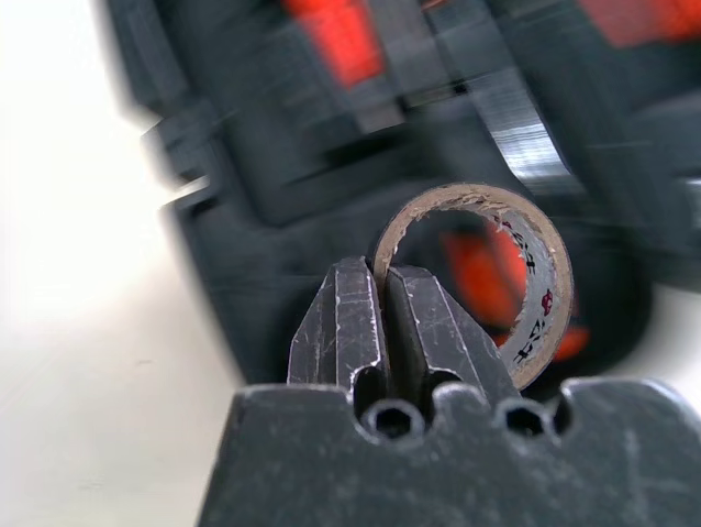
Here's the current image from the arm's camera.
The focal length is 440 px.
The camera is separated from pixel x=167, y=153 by 6 inches.
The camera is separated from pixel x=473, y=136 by 6 inches.
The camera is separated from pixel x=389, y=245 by 4 inches.
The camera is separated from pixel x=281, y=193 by 6 inches.
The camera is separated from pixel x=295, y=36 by 6 inches.
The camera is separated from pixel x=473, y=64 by 6 inches.
